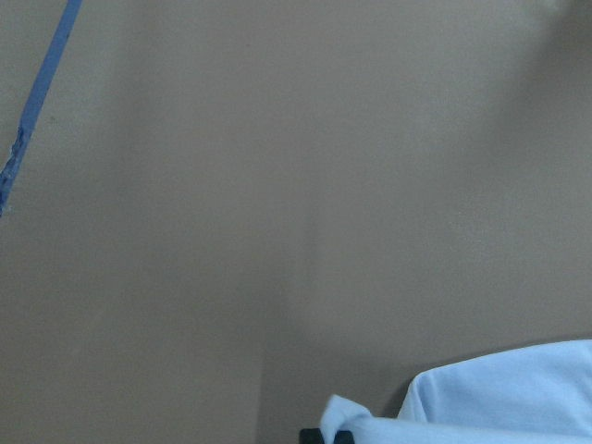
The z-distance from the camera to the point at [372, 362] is 22.9cm.
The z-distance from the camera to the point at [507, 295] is 24.7cm.
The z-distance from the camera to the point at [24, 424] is 20.7cm.
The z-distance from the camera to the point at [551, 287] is 25.0cm.
